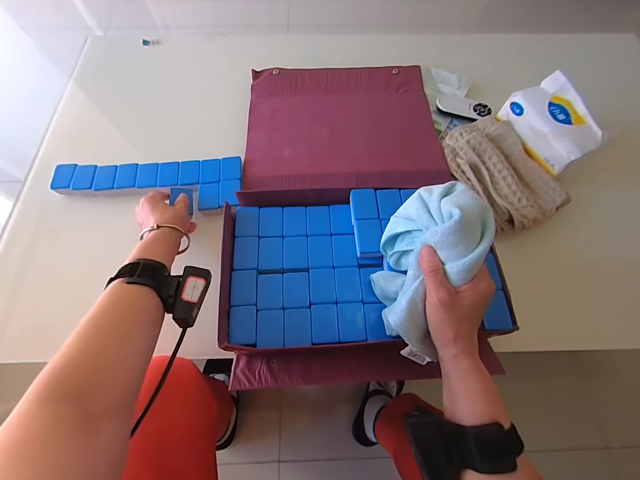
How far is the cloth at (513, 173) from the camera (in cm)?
50.7
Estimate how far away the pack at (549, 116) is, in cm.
50.1
